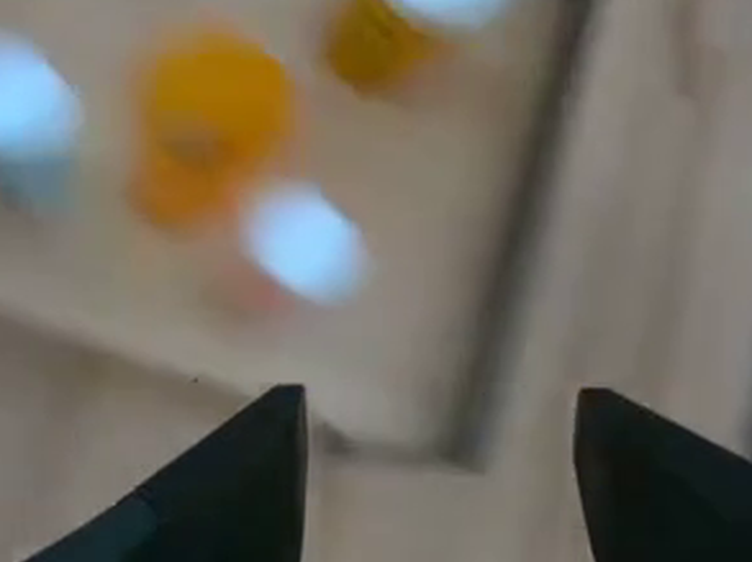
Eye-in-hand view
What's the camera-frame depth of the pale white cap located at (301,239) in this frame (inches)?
about 8.6 inches
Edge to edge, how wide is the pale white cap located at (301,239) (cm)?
about 3.4 centimetres
